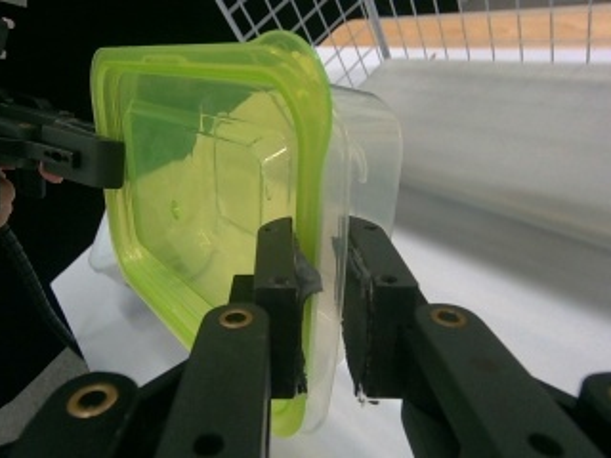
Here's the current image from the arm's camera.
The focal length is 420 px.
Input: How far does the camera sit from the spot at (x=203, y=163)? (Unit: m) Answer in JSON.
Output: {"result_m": 0.166}
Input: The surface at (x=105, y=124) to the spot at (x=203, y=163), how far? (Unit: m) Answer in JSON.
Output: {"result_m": 0.055}
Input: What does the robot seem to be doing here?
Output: It seems to be handling a plastic food container and its lid with two grippers.
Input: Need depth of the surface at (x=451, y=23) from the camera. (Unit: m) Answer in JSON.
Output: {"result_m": 0.444}
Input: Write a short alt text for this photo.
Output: Grippers holding a lidded plastic container
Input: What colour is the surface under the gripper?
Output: The surface is white.
